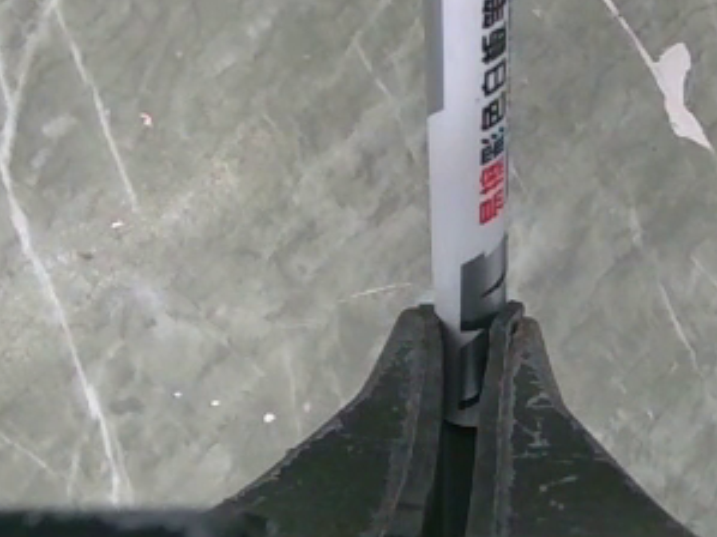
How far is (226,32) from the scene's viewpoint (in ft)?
0.956

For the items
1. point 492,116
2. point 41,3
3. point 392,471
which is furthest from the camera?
point 41,3

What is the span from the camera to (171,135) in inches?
11.61

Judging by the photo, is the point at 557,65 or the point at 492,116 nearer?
the point at 492,116

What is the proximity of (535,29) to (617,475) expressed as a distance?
0.222m

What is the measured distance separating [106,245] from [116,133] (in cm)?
3.1

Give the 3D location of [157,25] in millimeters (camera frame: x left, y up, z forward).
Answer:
(54, 67, 291)

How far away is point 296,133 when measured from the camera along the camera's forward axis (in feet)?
0.967

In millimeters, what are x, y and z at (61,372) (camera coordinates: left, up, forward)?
(80, -28, 303)

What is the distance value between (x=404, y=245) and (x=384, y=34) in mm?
60

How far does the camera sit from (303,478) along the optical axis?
9.0cm

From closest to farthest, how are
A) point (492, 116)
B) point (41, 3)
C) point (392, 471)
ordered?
point (392, 471) → point (492, 116) → point (41, 3)

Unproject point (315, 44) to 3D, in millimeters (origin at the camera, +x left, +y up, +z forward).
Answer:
(11, 63, 292)

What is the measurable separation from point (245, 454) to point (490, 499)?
22.9 cm

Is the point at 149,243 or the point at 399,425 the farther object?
the point at 149,243

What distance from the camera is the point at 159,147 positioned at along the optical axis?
29.5cm

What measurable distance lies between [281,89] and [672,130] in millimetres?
113

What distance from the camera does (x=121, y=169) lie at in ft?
0.972

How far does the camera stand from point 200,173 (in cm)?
29.6

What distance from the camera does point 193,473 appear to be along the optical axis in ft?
1.007

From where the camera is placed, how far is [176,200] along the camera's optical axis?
0.975 ft

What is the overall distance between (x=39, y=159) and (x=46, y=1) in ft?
0.140
